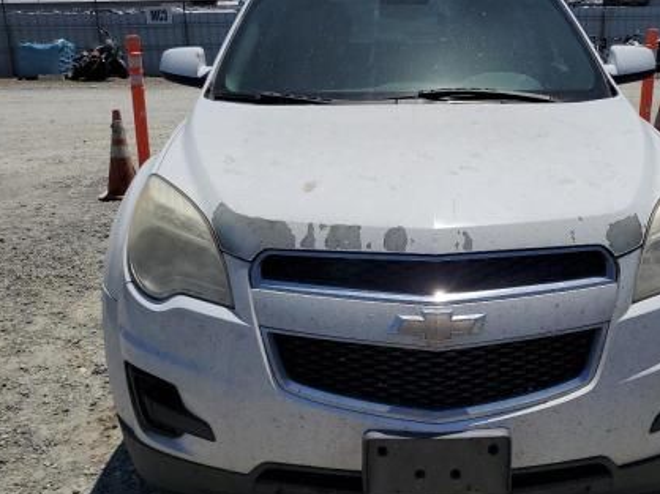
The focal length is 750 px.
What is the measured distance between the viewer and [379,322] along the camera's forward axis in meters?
1.79

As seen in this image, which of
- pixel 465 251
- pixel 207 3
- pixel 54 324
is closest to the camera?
pixel 465 251

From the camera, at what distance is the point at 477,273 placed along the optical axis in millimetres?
1832

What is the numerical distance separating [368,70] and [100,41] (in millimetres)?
22073

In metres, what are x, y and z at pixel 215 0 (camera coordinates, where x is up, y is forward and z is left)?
(11.53, 35.69, 5.32)

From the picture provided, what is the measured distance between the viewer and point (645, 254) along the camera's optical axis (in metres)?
1.90

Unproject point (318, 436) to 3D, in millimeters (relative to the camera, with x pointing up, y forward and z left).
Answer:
(-467, 1855, 28)

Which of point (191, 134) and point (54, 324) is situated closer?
point (191, 134)

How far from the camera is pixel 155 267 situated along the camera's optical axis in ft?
6.80

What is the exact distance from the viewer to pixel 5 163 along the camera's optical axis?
8640 mm

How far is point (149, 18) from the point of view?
23.0 metres

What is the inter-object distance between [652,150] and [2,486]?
2.45 m

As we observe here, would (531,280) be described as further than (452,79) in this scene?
No

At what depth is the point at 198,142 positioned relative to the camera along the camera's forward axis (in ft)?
8.15

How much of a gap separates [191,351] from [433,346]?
0.61 metres

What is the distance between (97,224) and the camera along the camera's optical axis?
582 cm

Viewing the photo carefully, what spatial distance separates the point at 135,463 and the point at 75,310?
2.21 m

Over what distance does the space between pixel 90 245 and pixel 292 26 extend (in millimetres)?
2699

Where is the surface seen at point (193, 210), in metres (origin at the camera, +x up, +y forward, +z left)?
(0.10, 2.09, 0.37)

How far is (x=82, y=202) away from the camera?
21.5 ft

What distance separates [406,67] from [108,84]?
18.6 meters

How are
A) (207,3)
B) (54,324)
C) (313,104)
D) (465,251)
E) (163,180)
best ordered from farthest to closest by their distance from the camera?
(207,3), (54,324), (313,104), (163,180), (465,251)

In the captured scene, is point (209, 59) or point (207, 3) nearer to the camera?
point (209, 59)
